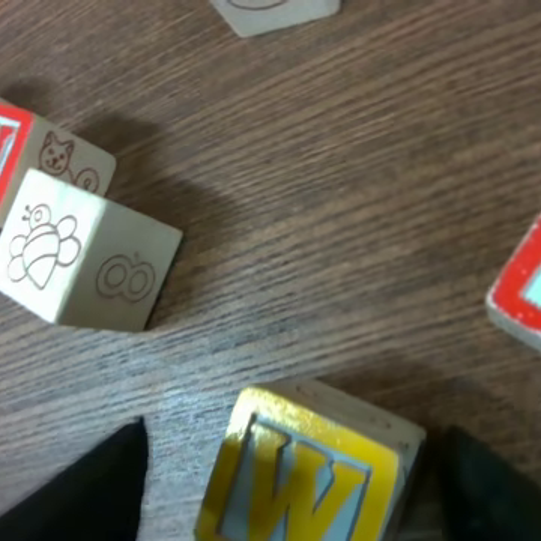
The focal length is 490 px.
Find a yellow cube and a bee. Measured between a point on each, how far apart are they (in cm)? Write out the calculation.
Yellow cube: at (319, 451), depth: about 7.9 cm
Bee: at (45, 250), depth: about 11.2 cm
Difference across the image: about 7.0 cm
Depth difference = 11.2 - 7.9 = 3.3 cm
Straight-line distance = sqrt(difference across the image^2 + depth difference^2) = sqrt(7.0^2 + 3.3^2) = 7.7 cm
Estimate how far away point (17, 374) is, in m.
0.15
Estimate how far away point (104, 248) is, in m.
0.11
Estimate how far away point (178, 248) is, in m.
0.13
